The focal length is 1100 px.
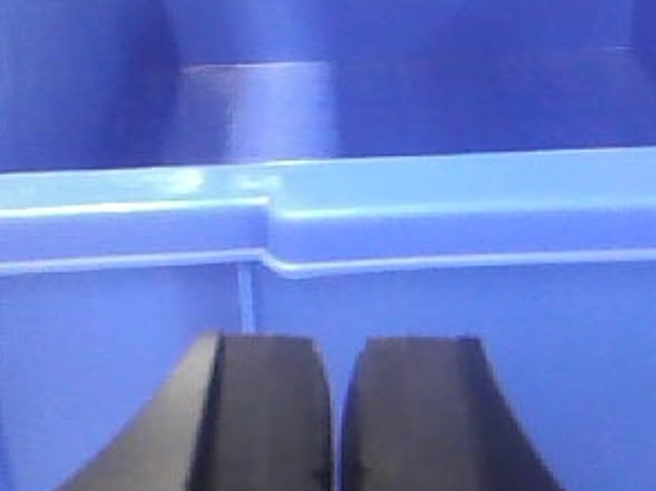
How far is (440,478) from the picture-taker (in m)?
0.090

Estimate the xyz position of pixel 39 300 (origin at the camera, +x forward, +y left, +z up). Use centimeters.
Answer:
(24.7, 6.5, -1.2)

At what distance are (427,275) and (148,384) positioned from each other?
0.234 feet

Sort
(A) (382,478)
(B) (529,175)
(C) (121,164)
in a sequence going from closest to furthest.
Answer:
(A) (382,478) < (B) (529,175) < (C) (121,164)

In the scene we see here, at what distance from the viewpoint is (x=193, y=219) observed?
0.756ft

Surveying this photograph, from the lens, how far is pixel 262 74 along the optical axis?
0.681m

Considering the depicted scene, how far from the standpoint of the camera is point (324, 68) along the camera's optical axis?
0.685m

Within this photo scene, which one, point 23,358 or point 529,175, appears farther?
point 23,358

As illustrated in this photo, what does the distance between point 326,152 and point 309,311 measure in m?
0.359

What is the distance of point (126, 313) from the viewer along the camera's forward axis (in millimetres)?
249

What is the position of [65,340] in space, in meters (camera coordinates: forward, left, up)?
(0.254, 0.060, -0.022)

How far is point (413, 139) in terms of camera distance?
2.004ft

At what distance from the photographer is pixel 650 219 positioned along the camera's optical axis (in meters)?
0.230

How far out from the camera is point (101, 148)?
51.0 centimetres

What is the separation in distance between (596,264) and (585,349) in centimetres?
2.4

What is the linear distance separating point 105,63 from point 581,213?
354 mm

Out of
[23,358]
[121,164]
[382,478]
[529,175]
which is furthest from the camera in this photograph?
[121,164]

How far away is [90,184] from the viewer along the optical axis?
0.236 m

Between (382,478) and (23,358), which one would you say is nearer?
(382,478)

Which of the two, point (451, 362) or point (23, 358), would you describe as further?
point (23, 358)

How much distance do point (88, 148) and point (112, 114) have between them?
57mm

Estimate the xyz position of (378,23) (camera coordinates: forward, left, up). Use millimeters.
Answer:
(682, -31, 139)

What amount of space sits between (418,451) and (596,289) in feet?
0.538
